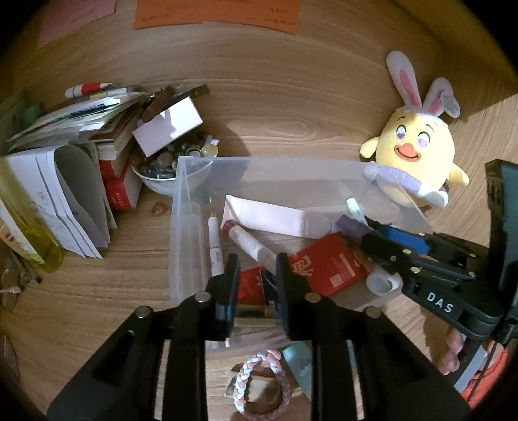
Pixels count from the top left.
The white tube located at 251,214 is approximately 0.03 meters in width.
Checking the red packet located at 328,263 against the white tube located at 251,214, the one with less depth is the red packet.
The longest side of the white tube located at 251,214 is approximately 0.12 meters.
